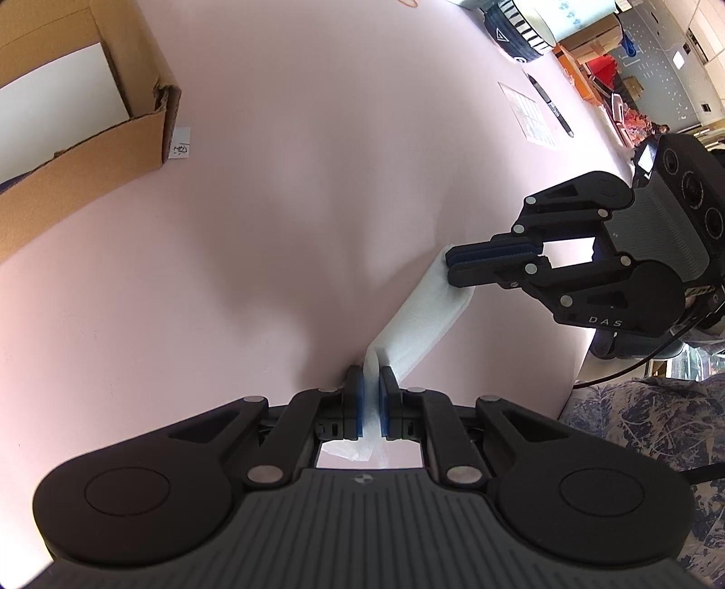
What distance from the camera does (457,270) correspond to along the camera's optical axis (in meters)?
0.193

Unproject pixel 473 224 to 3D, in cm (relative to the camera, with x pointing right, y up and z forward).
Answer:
(8.2, 5.2, 24.0)

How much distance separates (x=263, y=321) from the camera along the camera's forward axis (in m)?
0.142

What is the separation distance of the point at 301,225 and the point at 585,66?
1769 mm

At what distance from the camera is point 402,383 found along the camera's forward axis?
0.575ft

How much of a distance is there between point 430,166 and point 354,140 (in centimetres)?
6.3

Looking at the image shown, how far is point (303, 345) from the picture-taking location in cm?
15.0

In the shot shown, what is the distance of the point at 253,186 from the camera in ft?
0.494

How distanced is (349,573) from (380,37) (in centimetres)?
33.1

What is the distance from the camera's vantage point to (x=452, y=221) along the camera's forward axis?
0.739 ft

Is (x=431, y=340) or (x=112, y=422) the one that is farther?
(x=431, y=340)

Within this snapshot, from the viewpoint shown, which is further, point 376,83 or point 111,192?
point 376,83

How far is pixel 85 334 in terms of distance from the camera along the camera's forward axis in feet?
0.321

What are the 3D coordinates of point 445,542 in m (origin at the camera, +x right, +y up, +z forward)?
(0.012, -0.037, 0.040)

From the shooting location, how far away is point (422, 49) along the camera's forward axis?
26.6 centimetres

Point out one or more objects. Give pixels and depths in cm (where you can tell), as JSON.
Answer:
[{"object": "pen", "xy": [551, 107], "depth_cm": 45.4}, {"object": "open cardboard box", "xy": [91, 136]}, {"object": "white shopping bag", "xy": [422, 317], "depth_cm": 18.7}, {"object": "pink table", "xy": [272, 227], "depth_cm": 15.3}]

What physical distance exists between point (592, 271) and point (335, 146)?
0.162 m

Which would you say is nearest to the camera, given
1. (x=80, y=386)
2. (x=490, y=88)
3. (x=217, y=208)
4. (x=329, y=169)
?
(x=80, y=386)
